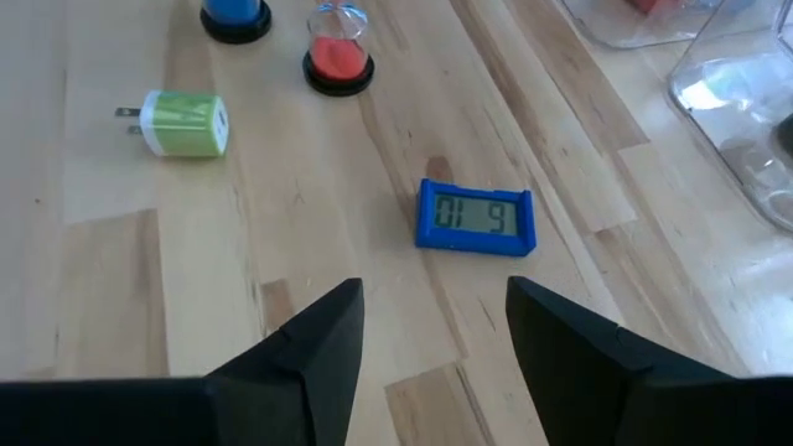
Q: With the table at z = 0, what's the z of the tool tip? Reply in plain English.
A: I'd estimate 0.093 metres.
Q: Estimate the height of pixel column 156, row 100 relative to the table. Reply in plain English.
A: Its height is 0.030 metres.
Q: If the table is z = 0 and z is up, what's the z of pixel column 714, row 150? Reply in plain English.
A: Its height is 0.000 metres.
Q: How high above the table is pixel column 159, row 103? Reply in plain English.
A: Its height is 0.030 metres.
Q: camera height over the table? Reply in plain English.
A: It's 0.197 metres up.
